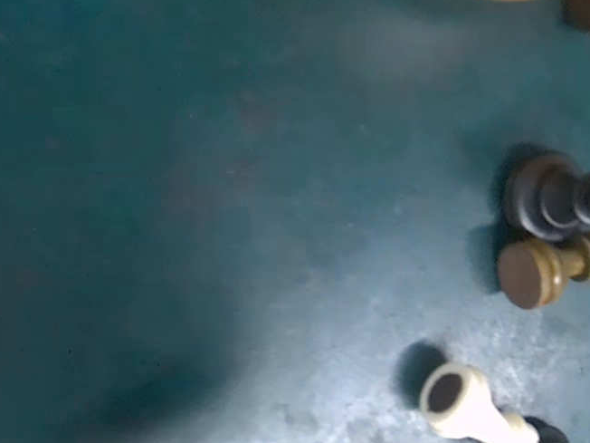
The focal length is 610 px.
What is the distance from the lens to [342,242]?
144 millimetres

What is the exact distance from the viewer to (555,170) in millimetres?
145

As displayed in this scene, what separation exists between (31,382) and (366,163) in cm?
8.9

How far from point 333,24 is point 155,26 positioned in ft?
0.13

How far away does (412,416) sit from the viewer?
0.15m

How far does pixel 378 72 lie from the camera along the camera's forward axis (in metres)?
0.14

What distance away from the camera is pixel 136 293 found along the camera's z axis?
133mm

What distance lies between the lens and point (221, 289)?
0.451ft

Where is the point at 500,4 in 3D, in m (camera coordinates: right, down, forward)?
(0.049, -0.048, 0.152)

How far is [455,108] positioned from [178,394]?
9.1cm

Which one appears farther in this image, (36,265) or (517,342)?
(517,342)

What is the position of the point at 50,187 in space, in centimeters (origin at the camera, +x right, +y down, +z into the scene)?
(-5.2, -0.7, 12.9)

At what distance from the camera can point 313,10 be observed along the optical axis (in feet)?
0.46

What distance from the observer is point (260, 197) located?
0.457 feet

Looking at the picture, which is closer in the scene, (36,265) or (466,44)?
(36,265)

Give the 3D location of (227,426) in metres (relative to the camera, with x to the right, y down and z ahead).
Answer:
(-0.016, 0.045, 0.138)

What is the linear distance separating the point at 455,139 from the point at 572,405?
7.3 centimetres

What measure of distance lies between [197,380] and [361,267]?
0.150 feet

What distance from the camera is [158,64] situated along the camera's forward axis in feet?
0.44

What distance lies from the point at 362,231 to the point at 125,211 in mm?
55
